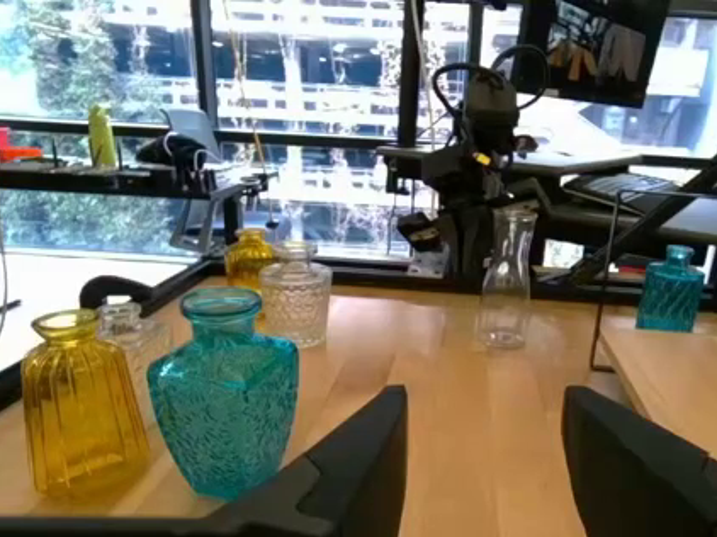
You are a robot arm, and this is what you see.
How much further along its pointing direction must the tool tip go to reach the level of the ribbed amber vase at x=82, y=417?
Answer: 19.0 cm
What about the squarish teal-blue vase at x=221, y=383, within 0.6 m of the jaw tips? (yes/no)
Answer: yes
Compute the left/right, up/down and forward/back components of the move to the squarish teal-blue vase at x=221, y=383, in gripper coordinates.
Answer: 13.1 cm left / 9.0 cm down / 18.3 cm forward
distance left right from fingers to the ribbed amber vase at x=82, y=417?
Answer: 22.2 cm left
